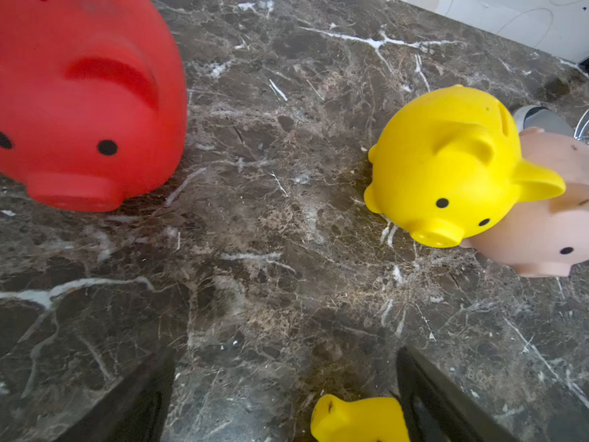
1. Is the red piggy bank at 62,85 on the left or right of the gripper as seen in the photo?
To bring the tool in line with the red piggy bank at 62,85, nudge it left.
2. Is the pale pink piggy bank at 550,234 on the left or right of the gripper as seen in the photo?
To bring the tool in line with the pale pink piggy bank at 550,234, nudge it right.
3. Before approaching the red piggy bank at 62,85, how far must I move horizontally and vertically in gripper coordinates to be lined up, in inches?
In the gripper frame, pointing the fingers straight at the red piggy bank at 62,85 calls for a shift of 3.4 in left and 3.5 in up.
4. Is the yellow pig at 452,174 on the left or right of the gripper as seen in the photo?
To bring the tool in line with the yellow pig at 452,174, nudge it right.
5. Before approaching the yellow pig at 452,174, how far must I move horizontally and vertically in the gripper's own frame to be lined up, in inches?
The in-plane displacement from the gripper axis to the yellow pig at 452,174 amounts to 4.3 in right and 1.6 in up.
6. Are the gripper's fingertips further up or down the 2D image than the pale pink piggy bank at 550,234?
In the 2D image, the gripper's fingertips appear further down.
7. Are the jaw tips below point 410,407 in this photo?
No.
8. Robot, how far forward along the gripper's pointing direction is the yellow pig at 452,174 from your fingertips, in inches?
The forward distance from the fingertips along the approach axis to the yellow pig at 452,174 is 3.7 in.
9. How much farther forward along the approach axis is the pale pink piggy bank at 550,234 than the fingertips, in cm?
The axial distance from the jaws to the pale pink piggy bank at 550,234 is 10.2 cm.
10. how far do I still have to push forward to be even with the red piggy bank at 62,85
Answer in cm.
The fingertips would draw even with the red piggy bank at 62,85 after a forward move of 4.4 cm.
